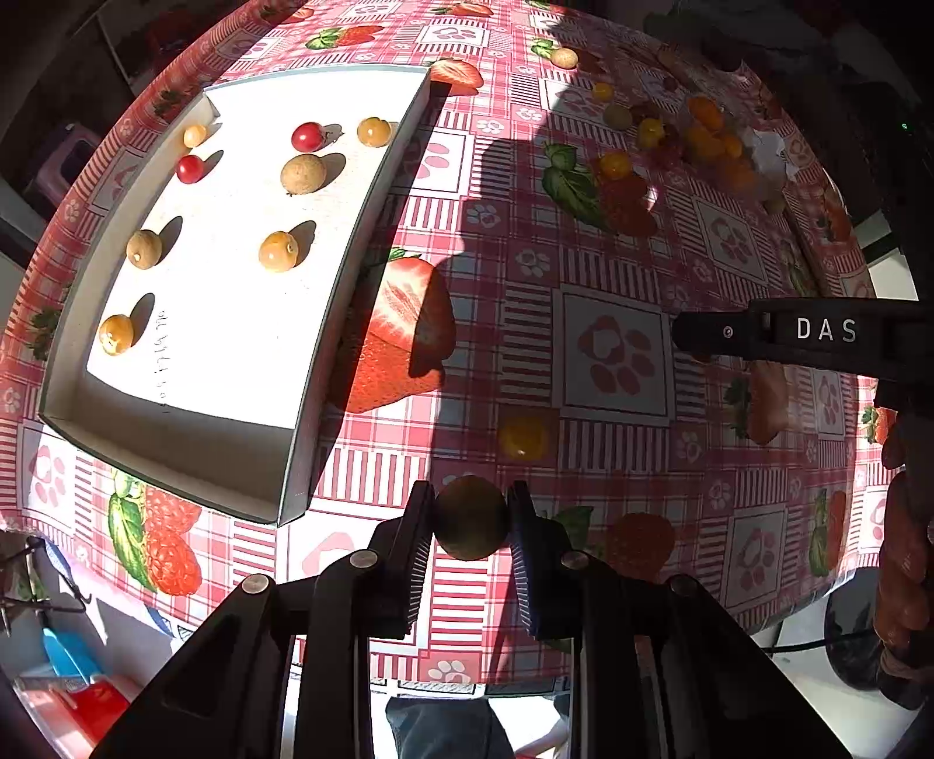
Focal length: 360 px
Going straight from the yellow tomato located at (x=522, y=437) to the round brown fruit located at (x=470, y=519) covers 5.5 cm.
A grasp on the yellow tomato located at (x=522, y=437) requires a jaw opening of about 2.1 cm.
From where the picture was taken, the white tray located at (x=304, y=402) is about 12.6 cm away.
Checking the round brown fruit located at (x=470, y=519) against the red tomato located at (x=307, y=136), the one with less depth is the round brown fruit.
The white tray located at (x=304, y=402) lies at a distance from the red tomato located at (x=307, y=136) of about 17.6 cm.
